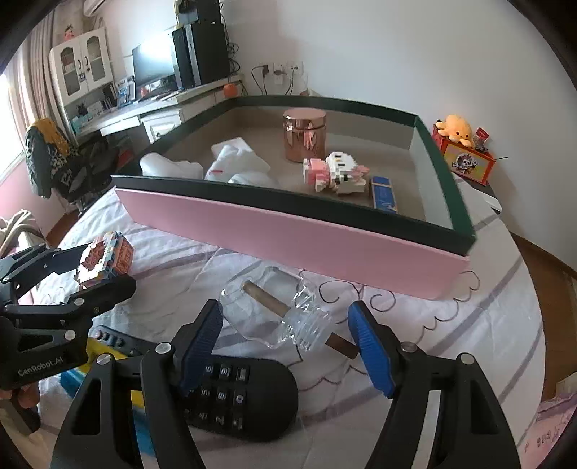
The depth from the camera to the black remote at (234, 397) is 85 mm.
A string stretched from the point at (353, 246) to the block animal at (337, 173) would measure 82 mm.
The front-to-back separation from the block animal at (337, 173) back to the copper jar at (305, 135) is 33 mm.
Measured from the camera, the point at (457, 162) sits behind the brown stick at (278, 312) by 621 mm.
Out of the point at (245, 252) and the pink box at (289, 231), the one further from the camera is the point at (245, 252).
